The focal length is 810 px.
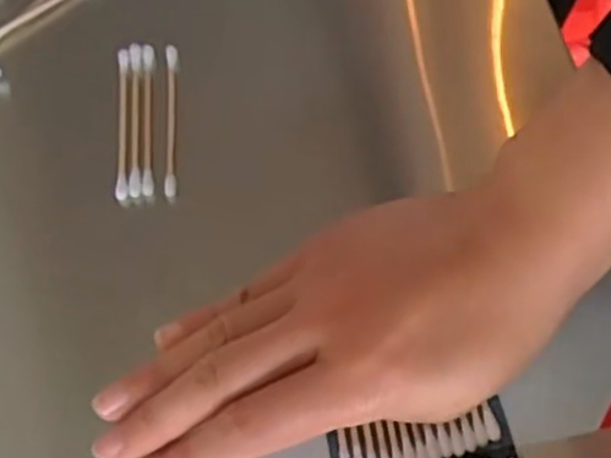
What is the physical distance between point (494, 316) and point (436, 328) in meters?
0.021

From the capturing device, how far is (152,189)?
32.0cm

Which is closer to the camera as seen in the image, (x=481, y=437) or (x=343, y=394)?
(x=343, y=394)

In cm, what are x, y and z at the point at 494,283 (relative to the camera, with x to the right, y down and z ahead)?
(6.0, 1.7, 25.5)

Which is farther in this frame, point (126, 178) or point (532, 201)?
point (126, 178)

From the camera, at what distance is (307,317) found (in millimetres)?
259

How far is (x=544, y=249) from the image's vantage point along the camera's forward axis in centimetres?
25.8

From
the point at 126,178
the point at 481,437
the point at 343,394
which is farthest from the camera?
the point at 126,178

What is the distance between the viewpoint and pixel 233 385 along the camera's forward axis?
0.255 m

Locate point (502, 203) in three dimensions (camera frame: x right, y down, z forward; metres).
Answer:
(0.064, -0.008, 0.263)

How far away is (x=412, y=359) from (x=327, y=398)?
2.8 centimetres

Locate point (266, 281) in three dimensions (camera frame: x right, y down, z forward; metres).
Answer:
(-0.014, 0.018, 0.282)

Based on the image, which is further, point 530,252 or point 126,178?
point 126,178

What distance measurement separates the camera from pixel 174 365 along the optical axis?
271 mm

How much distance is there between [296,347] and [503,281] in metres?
0.069

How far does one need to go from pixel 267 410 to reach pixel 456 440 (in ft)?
0.230

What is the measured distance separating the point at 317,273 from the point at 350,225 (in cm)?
2.6

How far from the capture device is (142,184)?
32.0 cm

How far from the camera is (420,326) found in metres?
0.248

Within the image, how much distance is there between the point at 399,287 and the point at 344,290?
0.060ft

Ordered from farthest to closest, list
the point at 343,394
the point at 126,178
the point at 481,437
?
the point at 126,178 > the point at 481,437 > the point at 343,394

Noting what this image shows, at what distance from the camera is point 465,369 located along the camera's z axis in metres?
0.252

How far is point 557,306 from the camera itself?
26.4 centimetres
